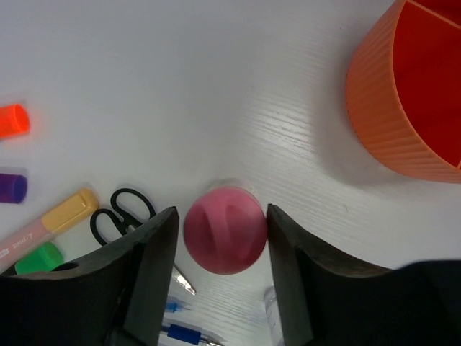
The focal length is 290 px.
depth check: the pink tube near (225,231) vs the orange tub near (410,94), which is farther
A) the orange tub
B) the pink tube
A
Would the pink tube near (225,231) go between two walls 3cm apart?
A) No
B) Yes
A
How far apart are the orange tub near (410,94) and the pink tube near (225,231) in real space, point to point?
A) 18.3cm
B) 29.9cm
A
